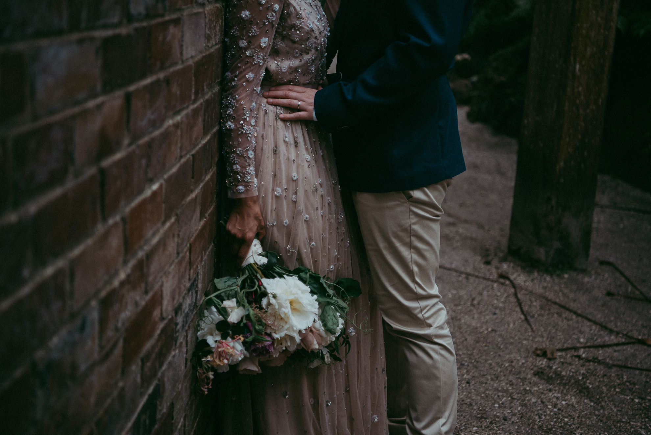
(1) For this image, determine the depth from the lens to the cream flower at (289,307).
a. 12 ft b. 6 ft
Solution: b
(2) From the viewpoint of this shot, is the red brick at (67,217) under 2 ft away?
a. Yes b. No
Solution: b
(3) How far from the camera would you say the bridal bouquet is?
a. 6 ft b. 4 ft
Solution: a
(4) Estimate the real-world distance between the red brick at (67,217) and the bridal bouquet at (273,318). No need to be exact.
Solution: 2 ft.
